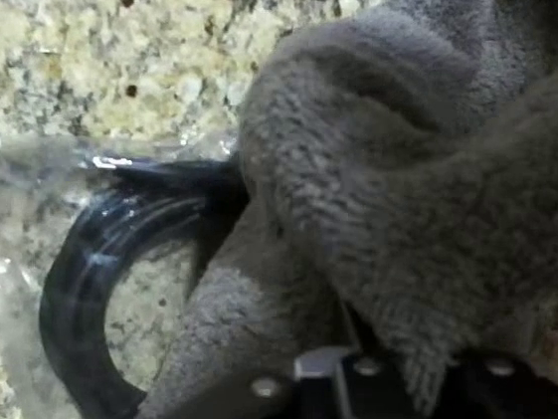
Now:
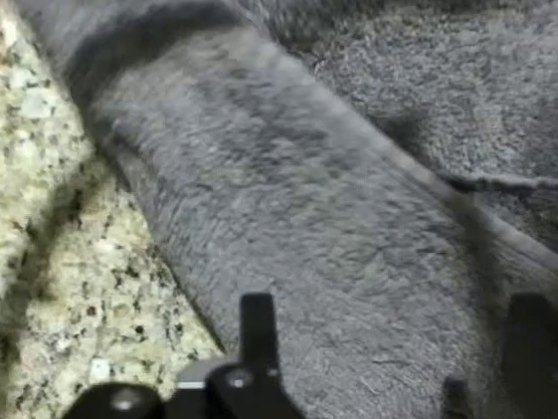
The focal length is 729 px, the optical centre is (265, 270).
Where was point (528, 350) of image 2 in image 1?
on the gripper
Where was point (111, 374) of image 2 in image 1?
out of view
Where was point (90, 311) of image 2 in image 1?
out of view
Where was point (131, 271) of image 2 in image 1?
out of view
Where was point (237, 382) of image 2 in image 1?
on the gripper
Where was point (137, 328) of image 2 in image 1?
out of view
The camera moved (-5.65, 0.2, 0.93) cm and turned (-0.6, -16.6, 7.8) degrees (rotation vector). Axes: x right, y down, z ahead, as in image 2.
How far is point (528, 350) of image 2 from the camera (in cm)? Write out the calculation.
In image 1: it moves with the camera, so can't triangulate
Depth ≈ 16.0 cm
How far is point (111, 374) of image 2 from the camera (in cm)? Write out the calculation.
In image 1: out of view, so can't triangulate
Depth ≈ 29.6 cm
